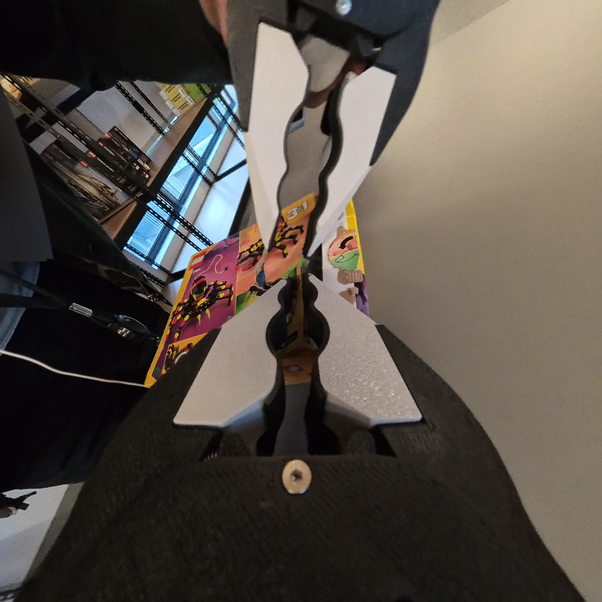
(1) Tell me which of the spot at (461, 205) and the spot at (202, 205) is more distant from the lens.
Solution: spot at (202, 205)
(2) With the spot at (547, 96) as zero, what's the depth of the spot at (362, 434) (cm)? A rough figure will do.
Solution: -13
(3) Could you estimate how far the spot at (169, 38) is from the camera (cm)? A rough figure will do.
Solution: 21
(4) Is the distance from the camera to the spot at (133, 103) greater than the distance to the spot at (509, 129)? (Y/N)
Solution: Y.
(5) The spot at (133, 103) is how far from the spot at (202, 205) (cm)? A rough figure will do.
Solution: 90
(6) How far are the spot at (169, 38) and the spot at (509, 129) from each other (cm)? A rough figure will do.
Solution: 28
